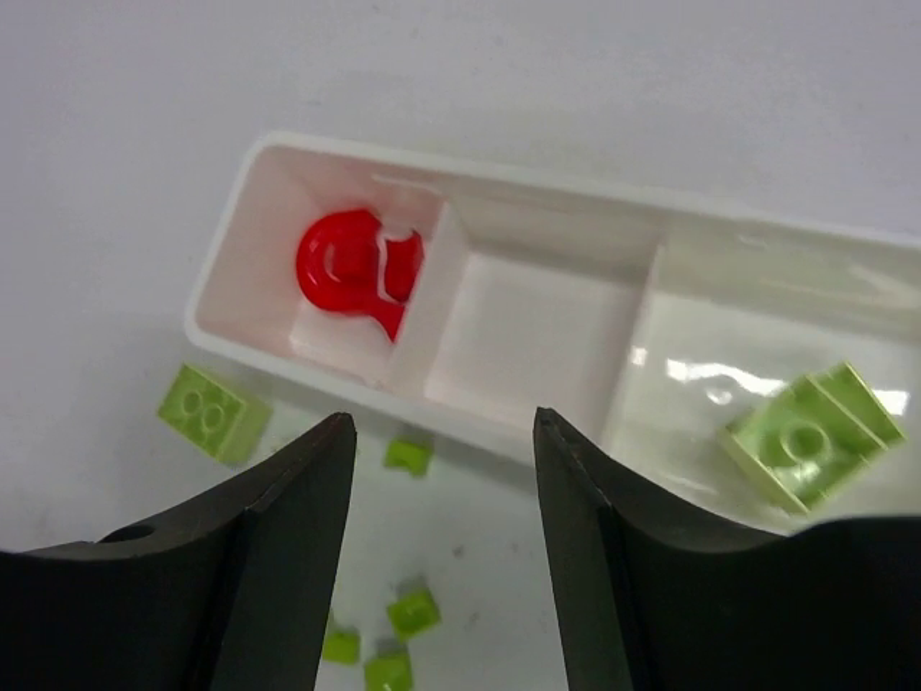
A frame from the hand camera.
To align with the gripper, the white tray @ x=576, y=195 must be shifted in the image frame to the left.
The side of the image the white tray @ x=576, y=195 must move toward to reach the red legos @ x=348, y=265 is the left.
